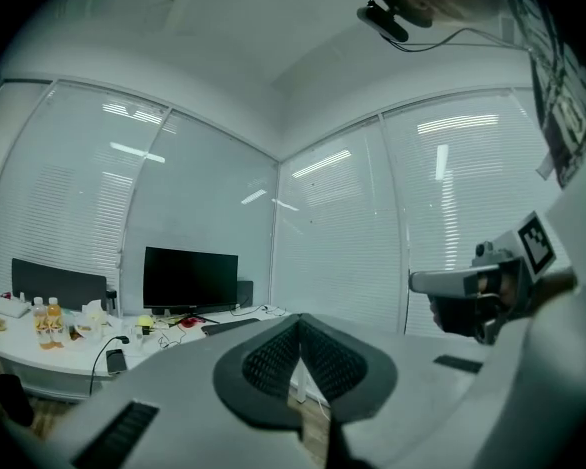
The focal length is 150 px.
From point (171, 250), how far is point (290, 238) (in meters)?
0.979

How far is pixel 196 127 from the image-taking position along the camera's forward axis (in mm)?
1096

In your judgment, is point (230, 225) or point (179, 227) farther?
point (230, 225)

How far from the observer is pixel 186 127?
102.9cm

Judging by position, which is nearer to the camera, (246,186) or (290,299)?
(290,299)

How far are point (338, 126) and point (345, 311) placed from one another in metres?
1.603

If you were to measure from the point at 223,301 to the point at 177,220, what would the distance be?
0.693 meters

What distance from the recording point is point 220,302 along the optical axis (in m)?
0.954

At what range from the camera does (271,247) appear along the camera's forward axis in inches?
62.52

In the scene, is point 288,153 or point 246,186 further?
point 288,153

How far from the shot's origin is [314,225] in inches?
49.96

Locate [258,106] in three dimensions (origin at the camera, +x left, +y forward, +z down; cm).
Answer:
(45.3, 163.0, -168.3)

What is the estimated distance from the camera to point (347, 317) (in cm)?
92.2

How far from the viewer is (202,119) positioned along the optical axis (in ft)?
3.636

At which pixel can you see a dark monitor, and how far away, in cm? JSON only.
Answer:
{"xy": [191, 277], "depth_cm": 85.8}

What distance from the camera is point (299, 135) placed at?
64.71 inches

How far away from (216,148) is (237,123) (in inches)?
17.75

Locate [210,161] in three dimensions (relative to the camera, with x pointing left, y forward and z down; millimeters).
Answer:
(738, 1195, -661)
